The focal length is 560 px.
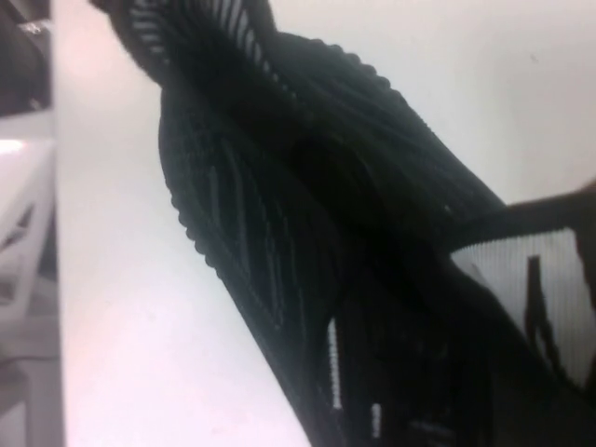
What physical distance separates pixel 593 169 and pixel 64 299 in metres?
0.389

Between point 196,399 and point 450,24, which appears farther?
point 450,24

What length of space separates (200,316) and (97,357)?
7.7cm

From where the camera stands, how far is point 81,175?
44.2cm

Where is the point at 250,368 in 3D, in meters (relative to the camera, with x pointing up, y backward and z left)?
(-0.094, -0.378, 0.026)

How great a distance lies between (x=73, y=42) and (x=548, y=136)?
0.393m

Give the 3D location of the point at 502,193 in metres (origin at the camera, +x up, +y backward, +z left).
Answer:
(0.026, -0.399, -0.150)

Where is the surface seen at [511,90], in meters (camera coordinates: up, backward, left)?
(0.105, -0.425, -0.167)

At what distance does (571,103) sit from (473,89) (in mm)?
70

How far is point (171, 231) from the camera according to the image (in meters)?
0.417

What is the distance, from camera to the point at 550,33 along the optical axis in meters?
0.438

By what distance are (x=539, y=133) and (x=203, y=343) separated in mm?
284

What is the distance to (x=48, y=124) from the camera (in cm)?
45.8

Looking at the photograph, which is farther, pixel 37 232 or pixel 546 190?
pixel 37 232

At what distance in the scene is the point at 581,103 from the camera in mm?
415

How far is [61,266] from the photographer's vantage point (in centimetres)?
41.8

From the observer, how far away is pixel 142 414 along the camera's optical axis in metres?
0.376

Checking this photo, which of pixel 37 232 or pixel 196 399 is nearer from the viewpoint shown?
pixel 196 399

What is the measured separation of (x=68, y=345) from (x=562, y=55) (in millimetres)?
424

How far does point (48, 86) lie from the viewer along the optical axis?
461 mm

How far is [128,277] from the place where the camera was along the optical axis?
409 mm
